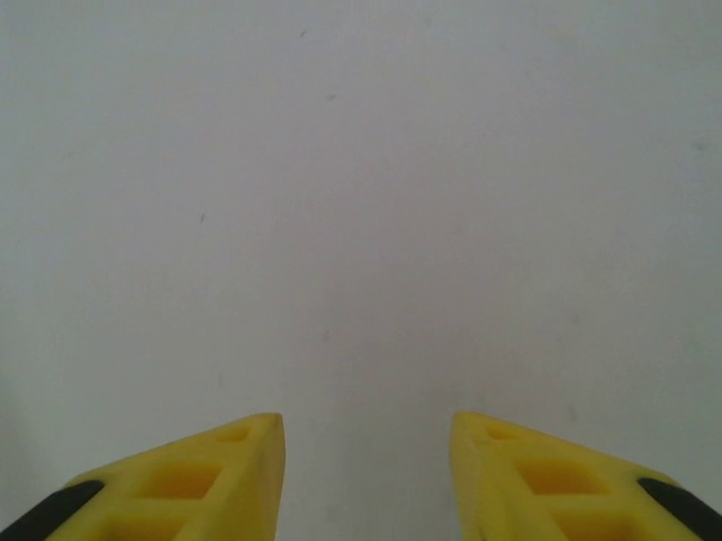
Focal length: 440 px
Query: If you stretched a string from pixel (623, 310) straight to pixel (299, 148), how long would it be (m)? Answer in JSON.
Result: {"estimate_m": 0.117}
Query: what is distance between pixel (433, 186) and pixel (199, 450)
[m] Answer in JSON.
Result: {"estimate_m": 0.103}
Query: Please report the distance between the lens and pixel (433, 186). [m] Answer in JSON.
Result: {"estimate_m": 0.143}
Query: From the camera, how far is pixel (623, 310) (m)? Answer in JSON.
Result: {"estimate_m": 0.122}
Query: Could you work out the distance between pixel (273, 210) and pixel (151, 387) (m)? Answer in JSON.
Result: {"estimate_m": 0.080}
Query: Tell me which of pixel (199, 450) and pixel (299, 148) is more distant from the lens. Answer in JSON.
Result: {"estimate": "pixel (299, 148)"}
